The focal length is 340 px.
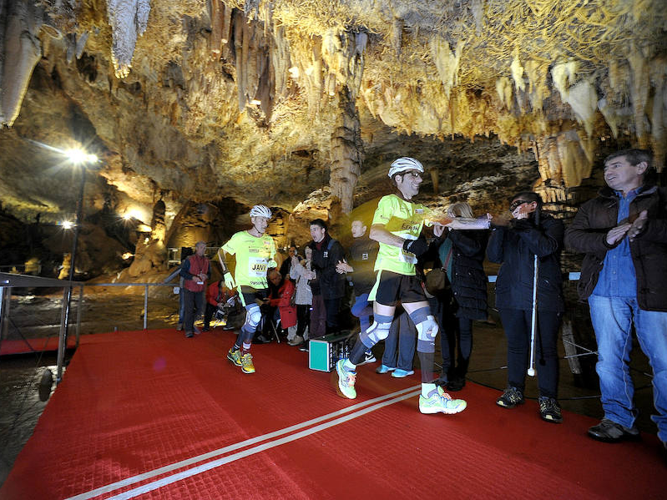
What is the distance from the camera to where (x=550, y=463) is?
7.07ft

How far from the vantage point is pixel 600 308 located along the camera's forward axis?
2.62 m

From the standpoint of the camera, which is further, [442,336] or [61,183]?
[61,183]

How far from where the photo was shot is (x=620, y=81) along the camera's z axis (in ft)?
21.5

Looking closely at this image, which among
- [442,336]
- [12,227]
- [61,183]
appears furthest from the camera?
[12,227]

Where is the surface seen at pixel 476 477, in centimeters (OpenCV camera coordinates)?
(81, 129, 199)

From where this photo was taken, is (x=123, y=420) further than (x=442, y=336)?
No

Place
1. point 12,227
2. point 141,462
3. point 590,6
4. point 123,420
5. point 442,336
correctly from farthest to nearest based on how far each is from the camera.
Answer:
point 12,227, point 590,6, point 442,336, point 123,420, point 141,462

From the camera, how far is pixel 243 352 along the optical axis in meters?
4.40

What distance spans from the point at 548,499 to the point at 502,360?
17.4ft

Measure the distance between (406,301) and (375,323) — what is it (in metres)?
0.35

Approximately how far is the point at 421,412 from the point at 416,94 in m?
7.16

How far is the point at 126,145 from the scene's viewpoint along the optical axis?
12395mm

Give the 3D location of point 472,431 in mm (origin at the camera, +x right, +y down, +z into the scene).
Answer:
(1031, 1348, 2600)

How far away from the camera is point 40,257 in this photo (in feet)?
76.2

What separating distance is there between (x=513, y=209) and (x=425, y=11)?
431 centimetres

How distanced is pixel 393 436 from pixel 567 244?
2.00 meters

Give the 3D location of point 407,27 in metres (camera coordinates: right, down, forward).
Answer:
(1.29, -3.92, 6.10)

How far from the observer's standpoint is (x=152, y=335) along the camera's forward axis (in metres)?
6.60

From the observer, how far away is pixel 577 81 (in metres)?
6.94

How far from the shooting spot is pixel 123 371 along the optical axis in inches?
160

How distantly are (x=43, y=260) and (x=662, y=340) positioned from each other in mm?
30915

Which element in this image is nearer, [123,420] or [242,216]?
[123,420]
